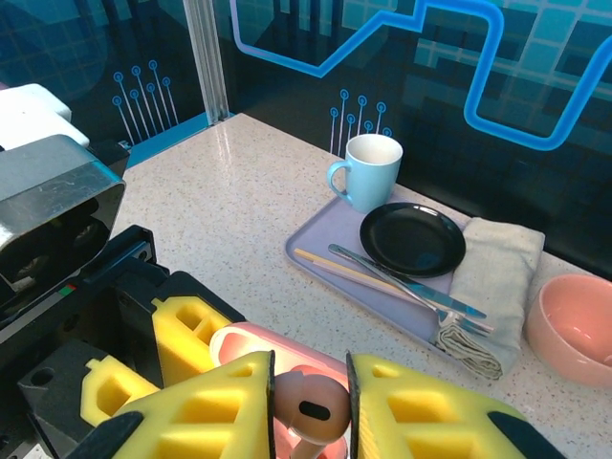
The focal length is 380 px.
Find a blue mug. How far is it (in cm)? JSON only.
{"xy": [368, 170], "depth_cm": 53.0}
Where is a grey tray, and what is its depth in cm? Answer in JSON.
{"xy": [325, 239], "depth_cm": 56.2}
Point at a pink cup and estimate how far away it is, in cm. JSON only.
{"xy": [574, 325], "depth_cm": 43.6}
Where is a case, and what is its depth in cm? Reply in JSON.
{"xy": [234, 339], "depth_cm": 13.8}
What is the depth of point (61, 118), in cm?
12.3
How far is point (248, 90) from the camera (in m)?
0.798
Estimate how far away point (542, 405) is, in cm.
39.5
